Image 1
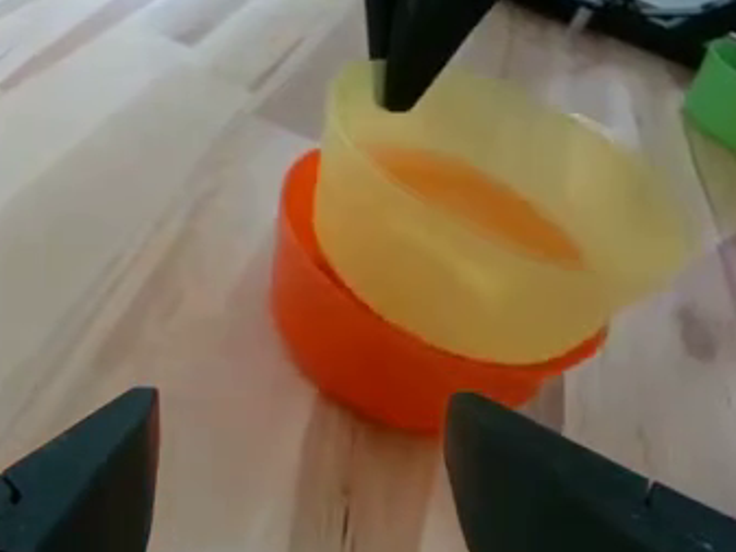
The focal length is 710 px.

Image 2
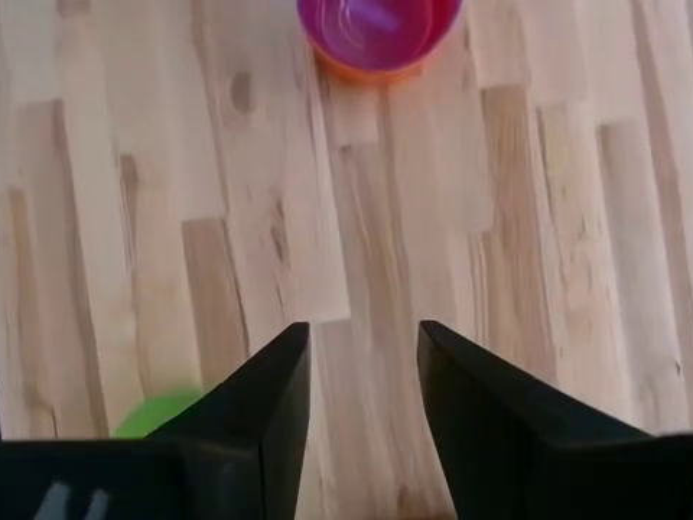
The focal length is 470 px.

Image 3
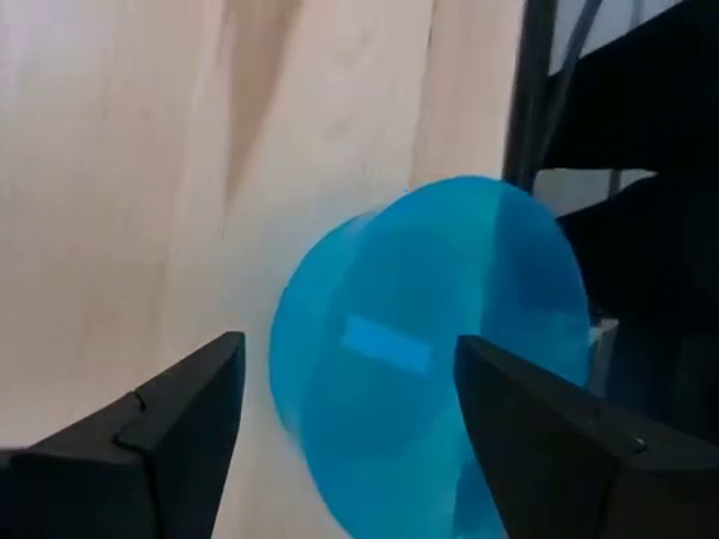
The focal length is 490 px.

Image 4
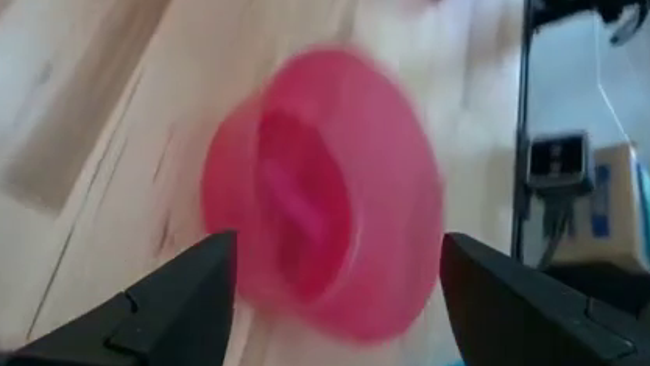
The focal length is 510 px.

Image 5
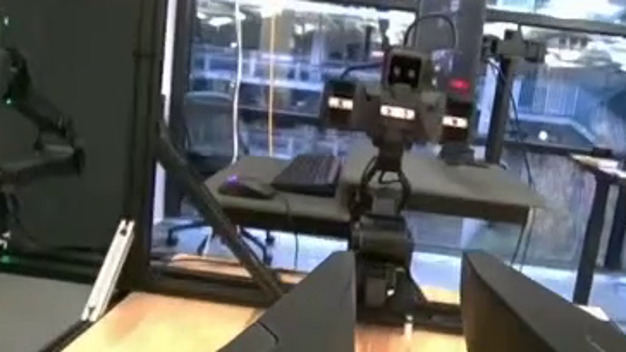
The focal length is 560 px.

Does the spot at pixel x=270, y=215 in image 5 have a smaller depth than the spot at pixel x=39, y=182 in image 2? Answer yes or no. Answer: no
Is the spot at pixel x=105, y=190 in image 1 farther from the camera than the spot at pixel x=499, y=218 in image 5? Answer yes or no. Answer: no
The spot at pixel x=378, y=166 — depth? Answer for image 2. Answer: about 40.1 cm
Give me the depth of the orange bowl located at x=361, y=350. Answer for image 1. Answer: about 21.8 cm
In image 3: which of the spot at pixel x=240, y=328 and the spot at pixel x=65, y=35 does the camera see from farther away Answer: the spot at pixel x=240, y=328
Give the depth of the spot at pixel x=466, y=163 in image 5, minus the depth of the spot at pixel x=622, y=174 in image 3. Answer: 132.8 cm
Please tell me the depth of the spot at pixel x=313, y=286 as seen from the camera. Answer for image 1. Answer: about 22.0 cm
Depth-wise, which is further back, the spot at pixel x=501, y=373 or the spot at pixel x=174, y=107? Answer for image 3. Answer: the spot at pixel x=174, y=107
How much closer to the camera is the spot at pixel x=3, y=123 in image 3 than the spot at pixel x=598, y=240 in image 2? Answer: 29.1 cm
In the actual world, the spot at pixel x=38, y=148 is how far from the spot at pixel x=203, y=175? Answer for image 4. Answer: about 6.2 cm
